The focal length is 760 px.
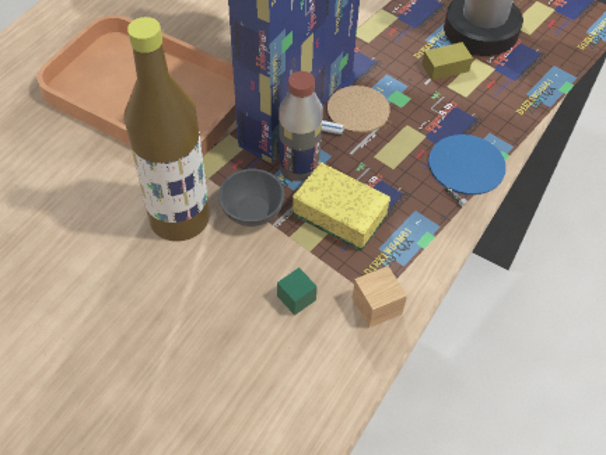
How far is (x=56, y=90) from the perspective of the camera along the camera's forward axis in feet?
3.472

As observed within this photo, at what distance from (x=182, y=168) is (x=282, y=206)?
15.3 cm

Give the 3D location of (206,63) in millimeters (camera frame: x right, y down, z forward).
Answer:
(-138, -234, 1078)

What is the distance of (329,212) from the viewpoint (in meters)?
0.903

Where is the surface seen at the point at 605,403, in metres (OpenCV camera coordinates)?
(0.678, 0.396, 1.767)

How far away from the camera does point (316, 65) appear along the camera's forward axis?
97.1 centimetres

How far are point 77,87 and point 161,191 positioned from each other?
31.8cm

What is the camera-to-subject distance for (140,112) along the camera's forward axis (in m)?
0.756

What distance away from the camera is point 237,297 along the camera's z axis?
880mm

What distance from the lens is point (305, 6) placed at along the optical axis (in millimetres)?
860

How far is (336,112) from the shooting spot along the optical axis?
1.042 meters

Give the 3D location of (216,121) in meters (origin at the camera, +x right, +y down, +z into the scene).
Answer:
(-0.114, -0.140, 0.995)

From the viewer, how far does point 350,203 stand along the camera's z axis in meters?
0.911

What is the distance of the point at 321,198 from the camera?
3.000ft
